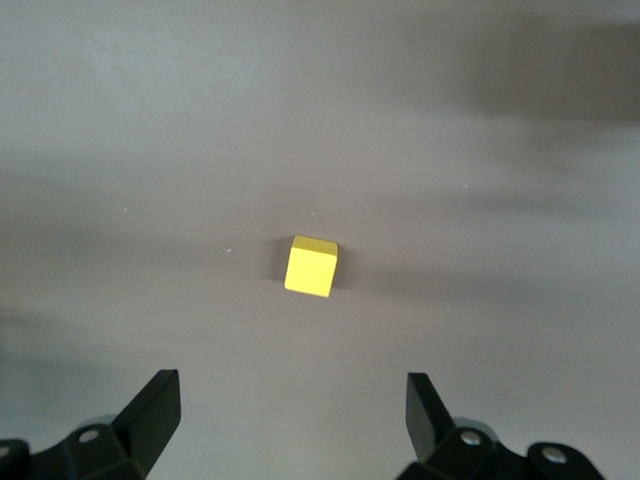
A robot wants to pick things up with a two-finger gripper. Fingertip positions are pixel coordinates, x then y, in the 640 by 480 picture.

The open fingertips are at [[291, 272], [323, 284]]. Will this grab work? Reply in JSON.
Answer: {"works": false, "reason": "too_narrow"}

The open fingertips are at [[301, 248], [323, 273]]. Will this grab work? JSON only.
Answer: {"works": false, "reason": "too_narrow"}

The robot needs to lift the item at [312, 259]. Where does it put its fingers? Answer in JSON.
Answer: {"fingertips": [[281, 256], [342, 268]]}

